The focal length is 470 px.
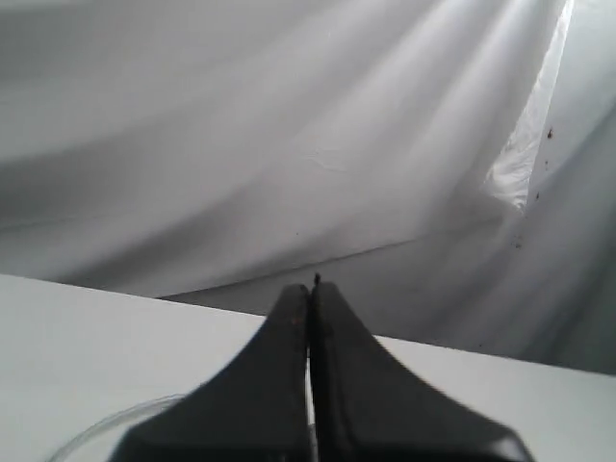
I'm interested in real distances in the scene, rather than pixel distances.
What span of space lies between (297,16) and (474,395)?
0.63m

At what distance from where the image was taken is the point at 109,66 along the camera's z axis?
722mm

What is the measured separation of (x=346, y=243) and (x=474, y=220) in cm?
28.1

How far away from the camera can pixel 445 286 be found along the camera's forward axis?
97.2 cm

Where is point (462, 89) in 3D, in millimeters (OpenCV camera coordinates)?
(296, -227, 903)

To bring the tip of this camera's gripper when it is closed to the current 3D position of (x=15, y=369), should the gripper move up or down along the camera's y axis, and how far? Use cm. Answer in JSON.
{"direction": "down", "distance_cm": 11.6}

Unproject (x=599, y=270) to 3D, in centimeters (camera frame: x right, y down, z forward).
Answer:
(64.6, 13.5, 105.6)

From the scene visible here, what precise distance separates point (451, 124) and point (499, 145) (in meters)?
0.12

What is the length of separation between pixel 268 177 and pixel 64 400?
47.9 cm

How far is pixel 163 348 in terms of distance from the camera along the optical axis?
533 millimetres

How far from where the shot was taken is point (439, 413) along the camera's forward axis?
0.204 feet

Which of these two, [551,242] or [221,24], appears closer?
[221,24]

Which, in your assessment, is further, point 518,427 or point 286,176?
point 286,176

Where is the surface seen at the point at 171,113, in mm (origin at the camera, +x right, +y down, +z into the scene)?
(-214, -153, 755)

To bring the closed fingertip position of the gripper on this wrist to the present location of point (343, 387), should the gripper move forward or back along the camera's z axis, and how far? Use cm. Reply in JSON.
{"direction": "back", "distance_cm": 4.9}

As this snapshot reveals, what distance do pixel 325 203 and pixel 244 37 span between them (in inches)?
12.34

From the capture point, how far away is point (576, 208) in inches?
40.06

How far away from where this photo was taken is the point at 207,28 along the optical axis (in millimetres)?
752

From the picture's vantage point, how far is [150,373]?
485 mm

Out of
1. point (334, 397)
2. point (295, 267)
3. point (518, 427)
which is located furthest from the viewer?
point (295, 267)

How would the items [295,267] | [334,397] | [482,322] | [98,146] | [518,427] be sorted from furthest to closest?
[482,322] → [295,267] → [98,146] → [518,427] → [334,397]

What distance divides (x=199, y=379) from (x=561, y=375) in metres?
0.56

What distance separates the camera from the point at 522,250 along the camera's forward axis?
101.7 cm

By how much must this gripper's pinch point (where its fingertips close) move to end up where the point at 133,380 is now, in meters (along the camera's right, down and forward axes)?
(-0.171, 0.136, 0.349)

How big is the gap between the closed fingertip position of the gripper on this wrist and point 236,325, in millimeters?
525

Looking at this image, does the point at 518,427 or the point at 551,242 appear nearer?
the point at 518,427

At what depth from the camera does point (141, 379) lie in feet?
1.55
